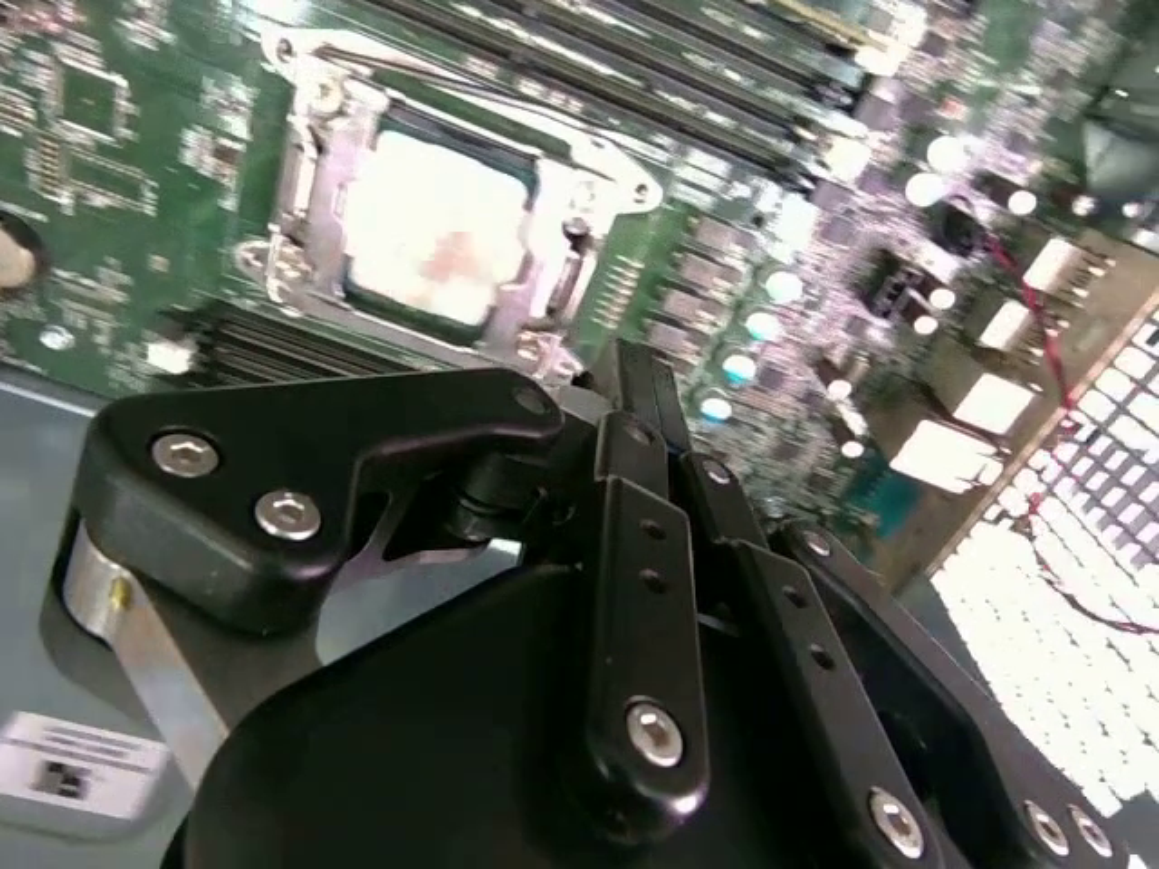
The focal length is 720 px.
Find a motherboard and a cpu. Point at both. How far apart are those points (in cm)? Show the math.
Motherboard: pixel (109, 107), depth ≈ 18.3 cm
Cpu: pixel (435, 236), depth ≈ 19.0 cm
Gap in the image plane ≈ 8.9 cm
Depth gap = 19.0 - 18.3 = 0.7 cm
Total distance = sqrt(gap in the image plane^2 + depth gap^2) = sqrt(8.9^2 + 0.7^2) = 8.9 cm
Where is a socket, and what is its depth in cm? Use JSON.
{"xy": [294, 180], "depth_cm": 18.6}
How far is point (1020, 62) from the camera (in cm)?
17.3
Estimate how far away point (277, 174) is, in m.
0.190
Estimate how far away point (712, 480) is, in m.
0.125
